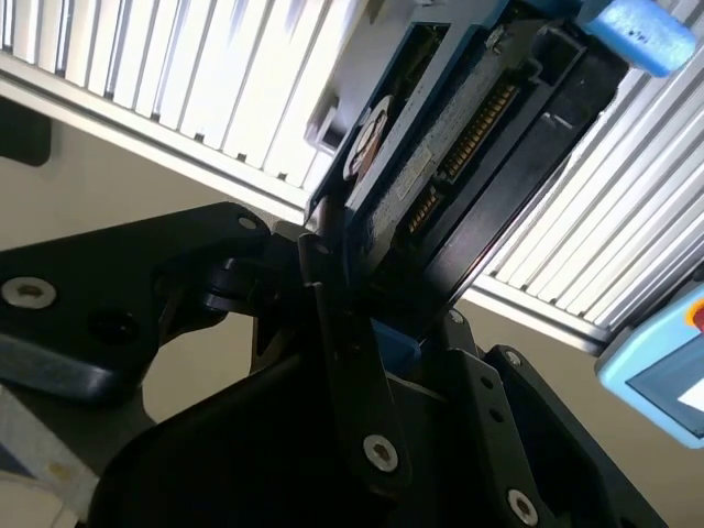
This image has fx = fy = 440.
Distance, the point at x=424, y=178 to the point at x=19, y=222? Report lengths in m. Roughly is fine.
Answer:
1.62 meters
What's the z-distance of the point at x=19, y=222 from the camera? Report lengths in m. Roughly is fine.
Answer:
1.34 meters
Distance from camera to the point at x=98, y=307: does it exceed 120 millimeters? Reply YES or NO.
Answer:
NO
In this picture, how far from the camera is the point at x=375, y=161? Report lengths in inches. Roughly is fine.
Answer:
6 inches
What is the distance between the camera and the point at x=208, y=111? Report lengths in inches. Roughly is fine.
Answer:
15 inches
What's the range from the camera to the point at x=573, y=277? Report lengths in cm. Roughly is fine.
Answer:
45 centimeters
